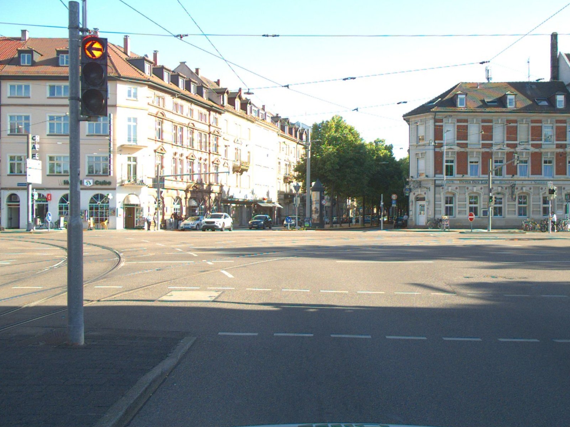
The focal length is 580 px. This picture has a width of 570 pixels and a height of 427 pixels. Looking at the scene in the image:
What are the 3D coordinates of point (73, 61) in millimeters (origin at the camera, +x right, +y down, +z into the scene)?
(-2212, -1521, 6146)

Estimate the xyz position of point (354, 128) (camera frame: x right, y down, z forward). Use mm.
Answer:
(8561, -9955, 70448)

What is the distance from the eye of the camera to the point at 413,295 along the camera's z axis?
10204 mm

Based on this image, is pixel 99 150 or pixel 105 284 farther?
pixel 99 150

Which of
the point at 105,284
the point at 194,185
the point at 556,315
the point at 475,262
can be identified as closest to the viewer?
the point at 556,315

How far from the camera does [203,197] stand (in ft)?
238

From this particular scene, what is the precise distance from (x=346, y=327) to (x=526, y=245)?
63.4ft

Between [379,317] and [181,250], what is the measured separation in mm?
13846

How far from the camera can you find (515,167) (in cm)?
5693

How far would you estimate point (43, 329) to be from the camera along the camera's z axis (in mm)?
7113

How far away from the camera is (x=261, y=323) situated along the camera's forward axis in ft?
25.2

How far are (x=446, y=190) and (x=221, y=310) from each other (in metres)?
51.6

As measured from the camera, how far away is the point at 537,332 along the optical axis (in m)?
7.37

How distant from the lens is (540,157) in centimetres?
5691

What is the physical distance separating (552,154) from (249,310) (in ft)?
183

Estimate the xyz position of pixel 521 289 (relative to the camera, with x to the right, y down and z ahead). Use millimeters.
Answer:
(4719, 1447, 11309)

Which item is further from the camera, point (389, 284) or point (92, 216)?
point (92, 216)

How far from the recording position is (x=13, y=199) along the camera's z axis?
5909 cm

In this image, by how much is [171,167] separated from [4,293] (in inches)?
2172

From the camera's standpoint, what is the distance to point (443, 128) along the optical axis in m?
57.1

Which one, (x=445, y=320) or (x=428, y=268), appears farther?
(x=428, y=268)

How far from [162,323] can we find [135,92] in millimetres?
54768

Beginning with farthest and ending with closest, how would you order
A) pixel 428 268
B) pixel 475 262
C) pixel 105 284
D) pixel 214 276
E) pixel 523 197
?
pixel 523 197 > pixel 475 262 > pixel 428 268 > pixel 214 276 > pixel 105 284
